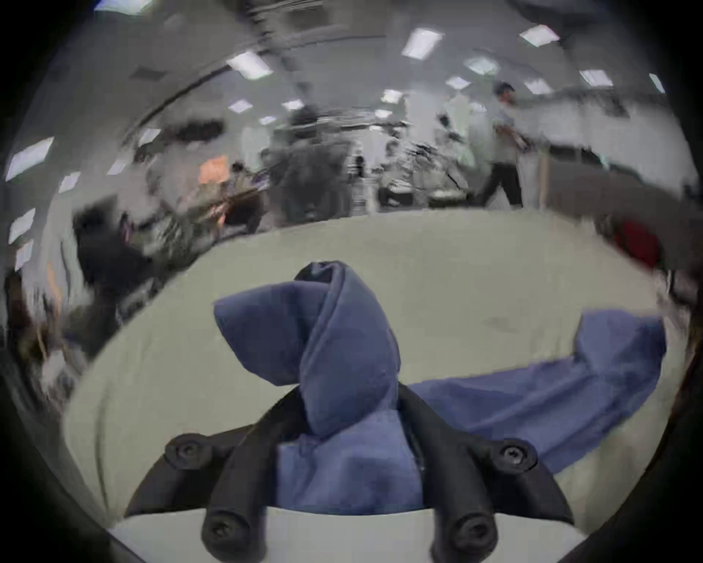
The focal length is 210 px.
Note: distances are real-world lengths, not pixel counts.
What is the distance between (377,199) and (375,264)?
335.5 cm

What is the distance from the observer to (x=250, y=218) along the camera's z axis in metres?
2.289

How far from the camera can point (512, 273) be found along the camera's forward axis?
371mm

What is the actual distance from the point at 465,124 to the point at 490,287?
3.806 metres

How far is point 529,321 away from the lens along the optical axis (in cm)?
24.9

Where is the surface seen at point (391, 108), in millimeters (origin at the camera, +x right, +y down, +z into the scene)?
(1348, -5974, 5459)

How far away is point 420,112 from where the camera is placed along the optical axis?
4132 millimetres

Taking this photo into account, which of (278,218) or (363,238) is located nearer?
(363,238)

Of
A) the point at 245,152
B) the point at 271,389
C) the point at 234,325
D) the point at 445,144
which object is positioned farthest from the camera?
the point at 245,152

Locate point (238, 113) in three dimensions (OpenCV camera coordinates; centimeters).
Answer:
(-377.5, -559.9, 472.3)

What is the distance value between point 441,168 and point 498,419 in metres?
3.414

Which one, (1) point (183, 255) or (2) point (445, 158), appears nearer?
(1) point (183, 255)

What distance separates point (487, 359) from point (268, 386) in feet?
0.942

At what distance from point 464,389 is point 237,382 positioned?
284mm

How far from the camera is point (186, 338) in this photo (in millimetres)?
352

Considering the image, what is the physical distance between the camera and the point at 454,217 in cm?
81.7

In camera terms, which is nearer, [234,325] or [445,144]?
[234,325]

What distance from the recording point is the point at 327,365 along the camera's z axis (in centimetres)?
7.3

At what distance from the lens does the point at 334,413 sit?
2.77 inches

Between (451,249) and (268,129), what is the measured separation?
757.0 cm

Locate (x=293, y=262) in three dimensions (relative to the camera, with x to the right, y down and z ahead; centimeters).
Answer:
(-17.8, -5.8, 61.3)

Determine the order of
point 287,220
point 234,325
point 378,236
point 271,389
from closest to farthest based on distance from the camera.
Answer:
point 234,325
point 271,389
point 378,236
point 287,220

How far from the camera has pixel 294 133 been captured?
0.820 m
